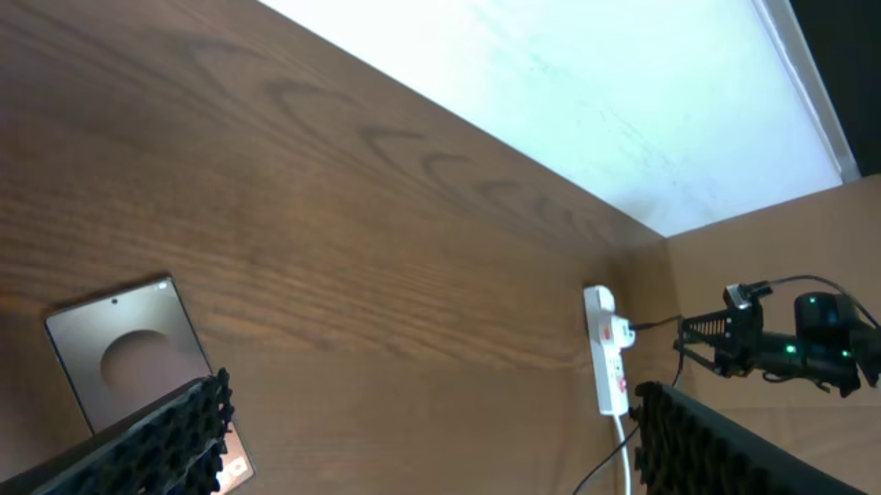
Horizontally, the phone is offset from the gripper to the left.
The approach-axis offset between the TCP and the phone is 6.6 inches.
